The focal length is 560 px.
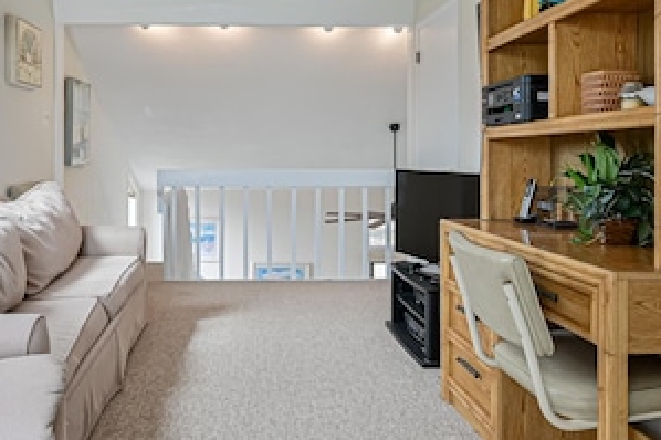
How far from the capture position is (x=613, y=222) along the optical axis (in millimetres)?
1927

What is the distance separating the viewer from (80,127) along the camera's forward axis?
4.51 meters

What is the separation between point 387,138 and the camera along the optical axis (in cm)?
591

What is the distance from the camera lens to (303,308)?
387cm

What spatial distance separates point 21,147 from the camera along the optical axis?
3.52m

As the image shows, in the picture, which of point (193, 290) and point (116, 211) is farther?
point (116, 211)

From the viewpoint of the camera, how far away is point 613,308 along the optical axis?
1499mm

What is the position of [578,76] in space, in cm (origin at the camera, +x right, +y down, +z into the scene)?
(85, -52, 205)

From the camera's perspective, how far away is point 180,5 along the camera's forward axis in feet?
12.8

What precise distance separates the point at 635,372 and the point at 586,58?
1041mm

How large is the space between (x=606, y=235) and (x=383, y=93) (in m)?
3.83

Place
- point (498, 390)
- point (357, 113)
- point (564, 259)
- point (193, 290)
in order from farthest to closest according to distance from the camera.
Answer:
point (357, 113) → point (193, 290) → point (498, 390) → point (564, 259)

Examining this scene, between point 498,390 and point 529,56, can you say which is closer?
point 498,390

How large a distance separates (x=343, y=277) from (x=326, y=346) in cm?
156

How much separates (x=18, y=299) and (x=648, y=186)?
2.30 meters

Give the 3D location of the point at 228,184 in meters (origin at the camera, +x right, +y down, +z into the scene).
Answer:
(-0.85, -0.31, 4.49)

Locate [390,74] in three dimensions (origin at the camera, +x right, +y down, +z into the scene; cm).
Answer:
(54, -142, 533)

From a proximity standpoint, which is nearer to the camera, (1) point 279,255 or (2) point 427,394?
(2) point 427,394

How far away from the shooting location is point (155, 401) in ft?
7.93

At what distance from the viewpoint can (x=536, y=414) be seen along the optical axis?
7.08 feet

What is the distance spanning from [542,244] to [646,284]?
1.40ft

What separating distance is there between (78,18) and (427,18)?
102 inches

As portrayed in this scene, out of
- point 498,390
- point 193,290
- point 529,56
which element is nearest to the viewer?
point 498,390
